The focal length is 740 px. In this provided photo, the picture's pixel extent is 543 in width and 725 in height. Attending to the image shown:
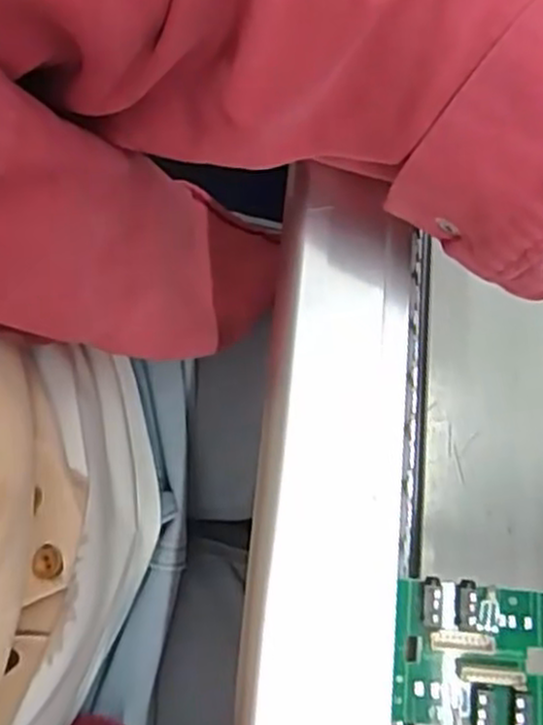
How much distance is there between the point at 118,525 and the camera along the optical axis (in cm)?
35.1

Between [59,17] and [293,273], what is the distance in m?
0.140

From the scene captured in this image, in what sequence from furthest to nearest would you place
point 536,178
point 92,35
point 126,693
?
1. point 126,693
2. point 536,178
3. point 92,35

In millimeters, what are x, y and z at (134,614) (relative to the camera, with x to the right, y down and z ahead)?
(-68, 119, 413)

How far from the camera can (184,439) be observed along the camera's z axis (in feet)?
1.418

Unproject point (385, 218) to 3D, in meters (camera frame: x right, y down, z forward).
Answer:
(0.043, -0.056, 0.274)

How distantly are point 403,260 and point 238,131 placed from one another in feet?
0.333

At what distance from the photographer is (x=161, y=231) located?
32.2 centimetres

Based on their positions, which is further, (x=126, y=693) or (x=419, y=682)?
(x=126, y=693)

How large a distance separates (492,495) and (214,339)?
0.506 ft

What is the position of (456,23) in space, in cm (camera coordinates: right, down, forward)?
(4.7, -8.6, 17.2)

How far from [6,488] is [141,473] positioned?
0.500ft

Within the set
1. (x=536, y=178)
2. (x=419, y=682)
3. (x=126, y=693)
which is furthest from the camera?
(x=126, y=693)

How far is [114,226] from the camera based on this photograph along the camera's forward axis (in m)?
0.245

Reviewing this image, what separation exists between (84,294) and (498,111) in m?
0.140

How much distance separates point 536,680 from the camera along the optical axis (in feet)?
0.875

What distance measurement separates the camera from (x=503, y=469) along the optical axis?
1.245ft

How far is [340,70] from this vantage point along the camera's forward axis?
187 millimetres

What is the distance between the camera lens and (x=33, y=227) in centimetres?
20.1

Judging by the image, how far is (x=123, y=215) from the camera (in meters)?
0.254

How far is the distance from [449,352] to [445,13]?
22.5 cm
